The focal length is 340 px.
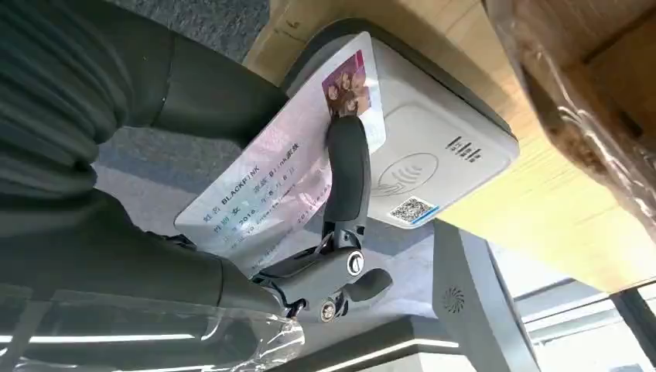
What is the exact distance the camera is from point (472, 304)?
1.153m

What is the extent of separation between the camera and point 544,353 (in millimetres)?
3058

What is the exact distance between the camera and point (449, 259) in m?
1.282

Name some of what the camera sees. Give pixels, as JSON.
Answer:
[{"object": "white sensor", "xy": [433, 147]}, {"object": "card", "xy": [274, 175]}]

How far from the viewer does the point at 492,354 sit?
1.045 meters

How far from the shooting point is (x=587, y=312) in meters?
2.657

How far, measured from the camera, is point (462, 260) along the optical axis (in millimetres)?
1241
